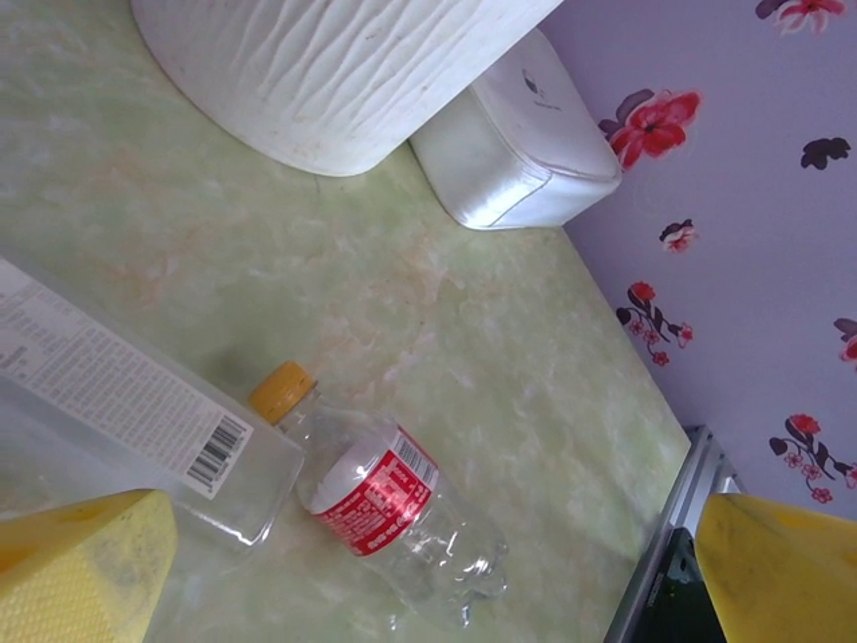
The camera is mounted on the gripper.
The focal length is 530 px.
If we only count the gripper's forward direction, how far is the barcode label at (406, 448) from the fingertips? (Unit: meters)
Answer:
0.13 m
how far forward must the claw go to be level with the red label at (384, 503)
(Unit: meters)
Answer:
0.10 m
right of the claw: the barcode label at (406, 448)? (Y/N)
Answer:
N
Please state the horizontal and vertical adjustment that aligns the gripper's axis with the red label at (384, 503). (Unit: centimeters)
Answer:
left: 2 cm, down: 12 cm
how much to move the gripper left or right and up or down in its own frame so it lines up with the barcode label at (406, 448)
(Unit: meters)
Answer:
left: 0.01 m, down: 0.11 m
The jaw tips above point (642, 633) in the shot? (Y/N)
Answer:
Y
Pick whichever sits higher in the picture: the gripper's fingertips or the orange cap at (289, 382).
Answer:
the orange cap at (289, 382)
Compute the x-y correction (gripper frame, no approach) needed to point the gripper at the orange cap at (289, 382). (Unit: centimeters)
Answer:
left: 7 cm, down: 8 cm
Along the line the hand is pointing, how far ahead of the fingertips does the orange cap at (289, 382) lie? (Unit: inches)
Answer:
5 in
